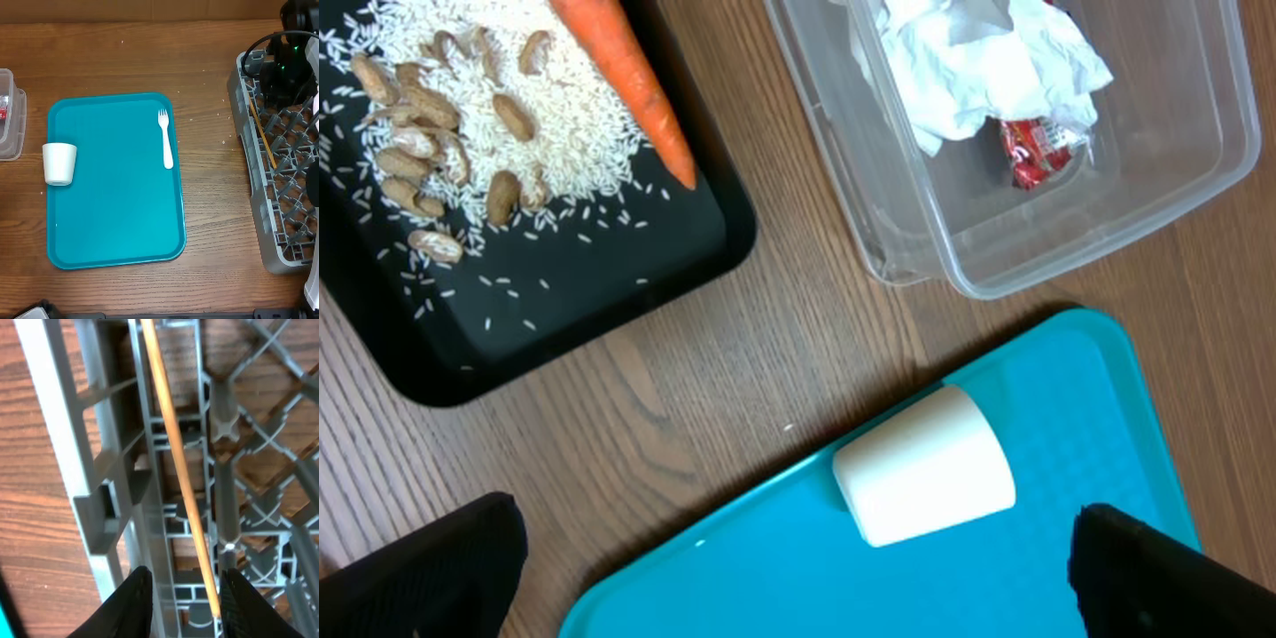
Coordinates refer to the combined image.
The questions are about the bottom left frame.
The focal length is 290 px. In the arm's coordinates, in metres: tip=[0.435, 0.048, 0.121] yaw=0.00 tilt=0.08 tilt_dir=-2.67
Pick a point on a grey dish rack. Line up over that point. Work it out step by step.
Grey dish rack: pixel (94, 511)
Spot straight below the gripper: (198, 452)
Gap right in the picture ≈ -0.042 m
Gap up in the picture ≈ 0.004 m
Picture right, in the arm's axes = (cos(yaw), sin(yaw)) = (cos(0.00), sin(0.00)) = (1.000, 0.000)
Picture up, in the arm's axes = (-sin(yaw), cos(yaw)) = (0.000, 1.000)
Move = gap right · picture right + gap up · picture up = -0.042 · (1.000, 0.000) + 0.004 · (0.000, 1.000) = (-0.042, 0.004) m
Target = tip + move = (0.435, 0.048) + (-0.042, 0.004) = (0.393, 0.052) m
Distance to move = √((-0.042)² + 0.004²) = 0.042 m
Lined up already (within 0.02 m)? 0.042 ≥ 0.02, so no
